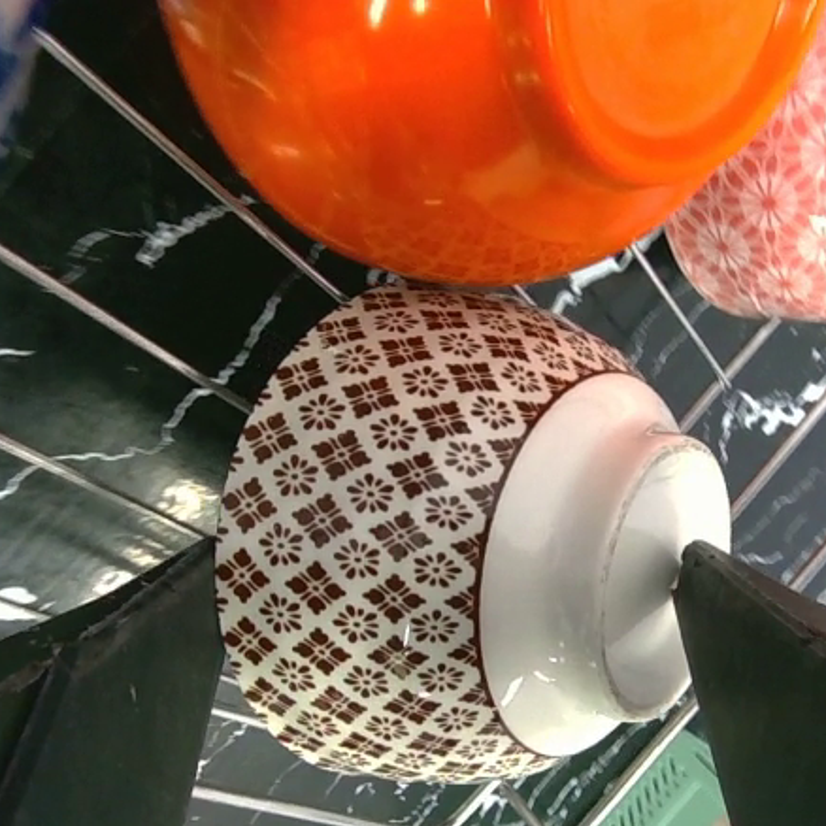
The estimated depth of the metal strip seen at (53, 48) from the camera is 133 mm.
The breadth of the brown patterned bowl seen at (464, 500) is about 82 mm.
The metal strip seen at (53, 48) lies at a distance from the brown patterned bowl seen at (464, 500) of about 112 mm.
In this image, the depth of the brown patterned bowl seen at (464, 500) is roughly 117 mm.
